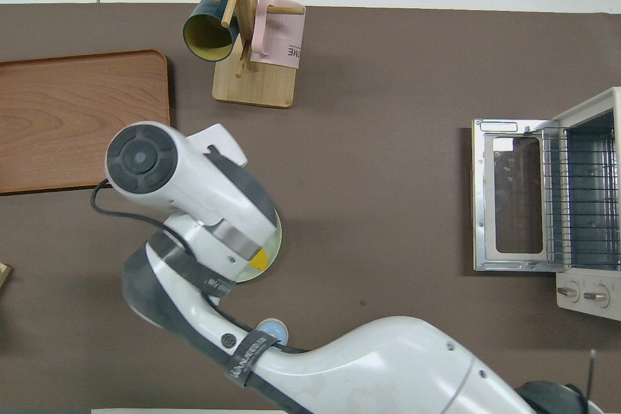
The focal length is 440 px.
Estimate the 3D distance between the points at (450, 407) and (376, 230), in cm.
52.4
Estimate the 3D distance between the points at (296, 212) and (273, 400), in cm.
49.2
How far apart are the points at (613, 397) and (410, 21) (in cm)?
82.1
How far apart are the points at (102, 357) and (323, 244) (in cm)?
46.6
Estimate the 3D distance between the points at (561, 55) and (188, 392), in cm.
98.9
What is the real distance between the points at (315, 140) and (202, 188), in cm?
48.7
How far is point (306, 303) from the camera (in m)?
0.837
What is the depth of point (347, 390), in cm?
36.1
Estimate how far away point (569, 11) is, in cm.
88.8
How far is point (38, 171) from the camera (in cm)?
84.9
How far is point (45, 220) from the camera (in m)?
0.844
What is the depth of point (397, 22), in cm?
88.5
